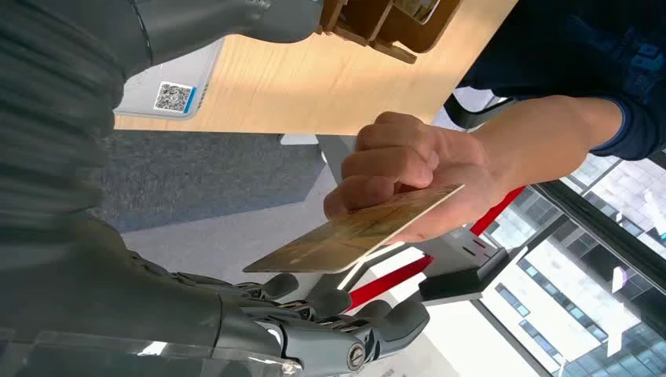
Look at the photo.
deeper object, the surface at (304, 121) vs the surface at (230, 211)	the surface at (230, 211)
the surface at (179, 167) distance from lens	133.1 cm
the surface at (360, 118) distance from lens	46.3 cm
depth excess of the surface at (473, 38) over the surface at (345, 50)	14.5 cm
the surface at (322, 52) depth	33.9 cm
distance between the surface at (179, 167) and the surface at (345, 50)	115.2 cm
